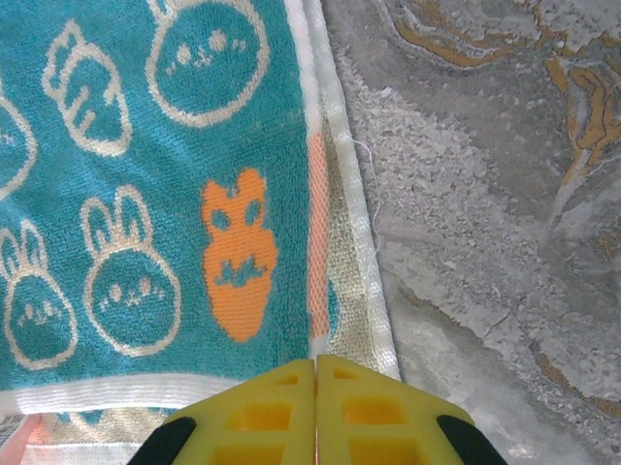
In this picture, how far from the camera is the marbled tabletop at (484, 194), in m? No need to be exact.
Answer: Roughly 0.11 m
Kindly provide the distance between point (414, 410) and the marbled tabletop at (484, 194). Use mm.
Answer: Roughly 72 mm
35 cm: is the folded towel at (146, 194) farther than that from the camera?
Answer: Nope
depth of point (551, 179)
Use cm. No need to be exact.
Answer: Roughly 11 cm
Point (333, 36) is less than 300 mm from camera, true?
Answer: Yep
